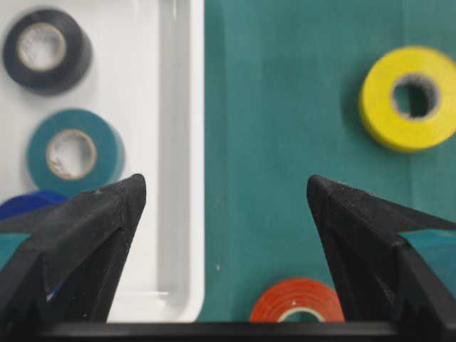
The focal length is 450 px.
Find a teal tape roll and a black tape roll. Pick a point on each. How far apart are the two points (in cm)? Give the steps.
Teal tape roll: at (81, 122), depth: about 34.4 cm
Black tape roll: at (53, 80), depth: about 35.3 cm
Offset in the image plane: about 4.2 cm
Depth offset = 35.3 - 34.4 = 0.9 cm
Straight-line distance = sqrt(offset in the image plane^2 + depth offset^2) = sqrt(4.2^2 + 0.9^2) = 4.3 cm
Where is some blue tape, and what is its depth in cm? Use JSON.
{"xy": [18, 206], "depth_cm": 32.8}
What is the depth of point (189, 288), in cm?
30.6
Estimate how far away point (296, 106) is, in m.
0.355
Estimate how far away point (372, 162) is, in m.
0.345
